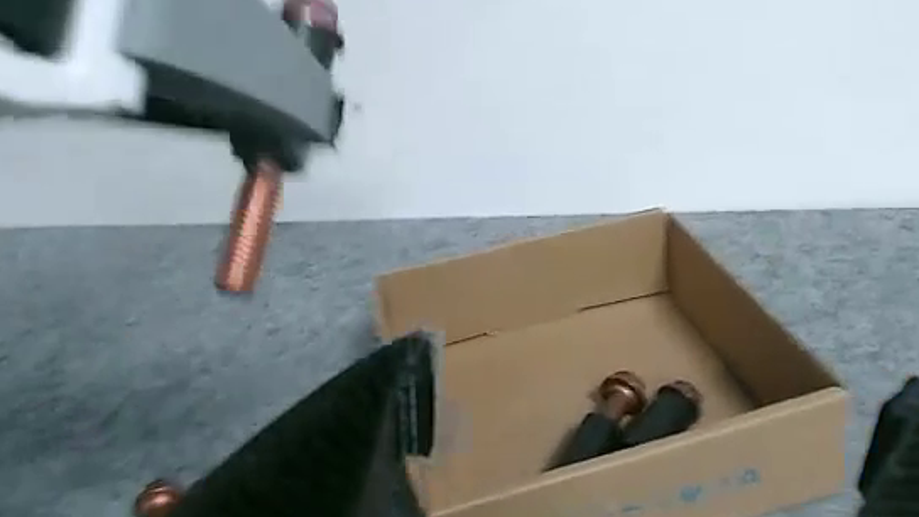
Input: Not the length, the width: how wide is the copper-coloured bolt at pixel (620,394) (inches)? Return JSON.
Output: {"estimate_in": 0.8}
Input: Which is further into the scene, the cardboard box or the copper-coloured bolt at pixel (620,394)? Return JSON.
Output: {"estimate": "cardboard box"}
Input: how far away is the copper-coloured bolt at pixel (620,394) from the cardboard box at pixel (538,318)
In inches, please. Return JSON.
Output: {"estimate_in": 3.1}
